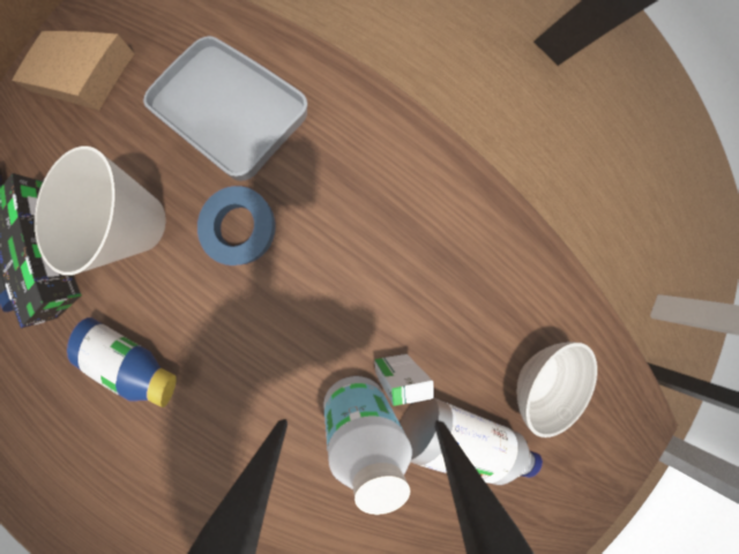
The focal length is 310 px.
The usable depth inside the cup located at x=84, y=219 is 3.5 inches.
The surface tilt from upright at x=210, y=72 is 90°.
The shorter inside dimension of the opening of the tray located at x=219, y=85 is 3.3 inches.
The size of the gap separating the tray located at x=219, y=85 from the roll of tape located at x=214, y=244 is 0.3 inches.
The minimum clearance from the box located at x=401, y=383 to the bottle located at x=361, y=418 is 0.3 inches.
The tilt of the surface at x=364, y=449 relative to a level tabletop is 59°.
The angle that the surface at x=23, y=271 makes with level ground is 0°.
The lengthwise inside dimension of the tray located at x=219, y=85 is 5.3 inches.
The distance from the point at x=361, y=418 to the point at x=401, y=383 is 1.4 inches.
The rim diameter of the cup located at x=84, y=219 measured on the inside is 3.0 inches.
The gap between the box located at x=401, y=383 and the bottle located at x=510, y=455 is 0.9 inches.
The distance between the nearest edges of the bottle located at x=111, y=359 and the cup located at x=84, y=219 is 2.5 inches.
